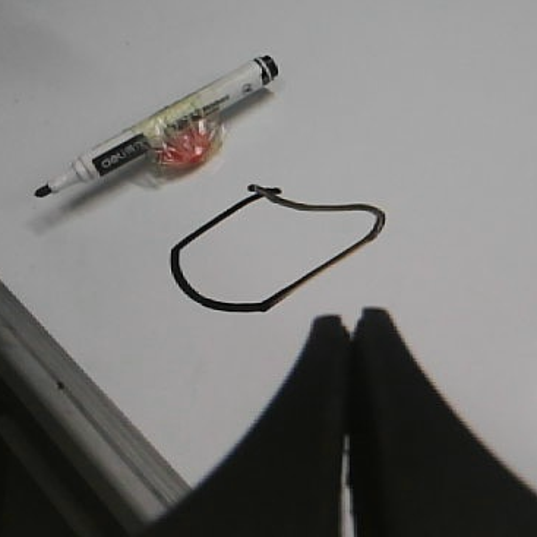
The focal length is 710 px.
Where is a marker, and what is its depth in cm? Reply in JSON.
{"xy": [122, 149], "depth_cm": 36.4}
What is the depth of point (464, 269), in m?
0.322
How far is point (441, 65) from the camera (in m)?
0.406
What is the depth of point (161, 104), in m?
0.417
